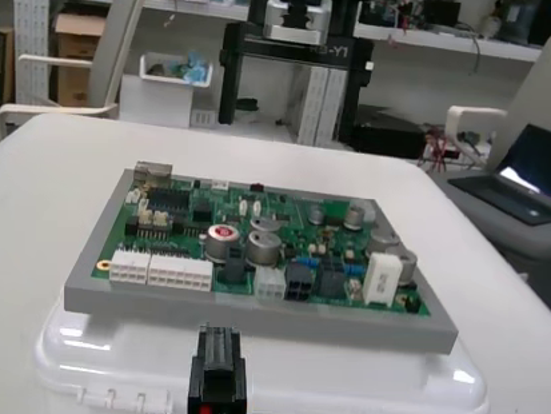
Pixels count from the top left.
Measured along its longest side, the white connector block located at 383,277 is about 1.0 inches.
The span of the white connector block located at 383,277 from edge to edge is 0.6 inches.
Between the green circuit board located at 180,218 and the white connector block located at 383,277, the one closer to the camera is the white connector block.
